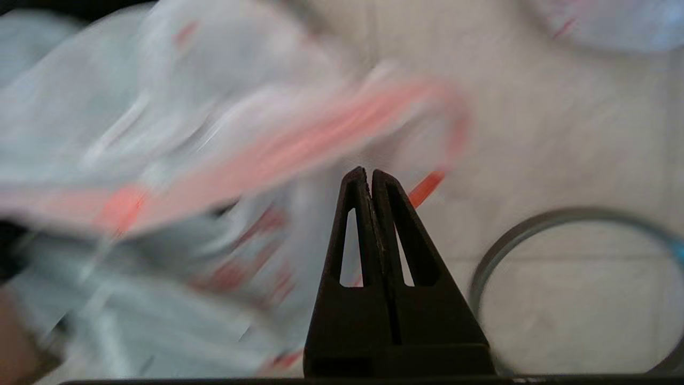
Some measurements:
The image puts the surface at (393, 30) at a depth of 366 millimetres.
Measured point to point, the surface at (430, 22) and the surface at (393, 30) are 39 millimetres apart.
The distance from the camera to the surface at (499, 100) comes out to 367 millimetres.
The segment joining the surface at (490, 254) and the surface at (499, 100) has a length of 177 millimetres.
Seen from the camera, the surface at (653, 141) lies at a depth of 345 millimetres.
